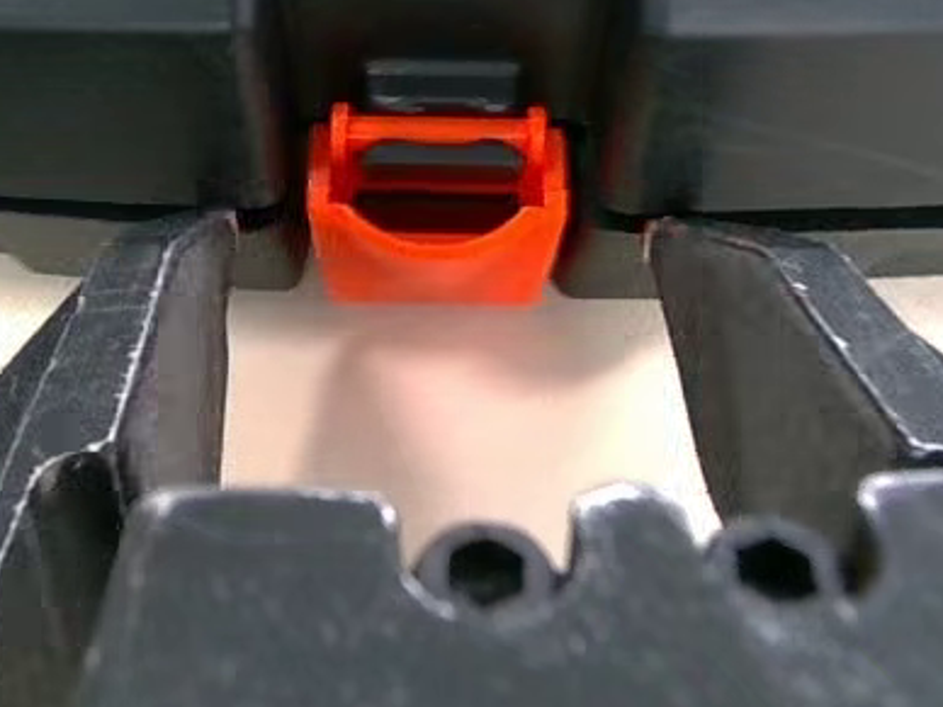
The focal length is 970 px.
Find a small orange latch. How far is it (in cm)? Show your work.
Position in the image: (431, 207)
Opposite edges: (307, 202), (567, 206)
Size in pixels = √((567 − 307)² + (206 − 202)²) = 260 px
Physical size ≈ 2.6 cm
Distance from the camera = focal length × physical size ÷ size in pixels = 970 × 2.6 ÷ 260 = 9.7 cm
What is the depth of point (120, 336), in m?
0.073
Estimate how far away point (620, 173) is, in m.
0.094
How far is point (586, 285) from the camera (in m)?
0.122
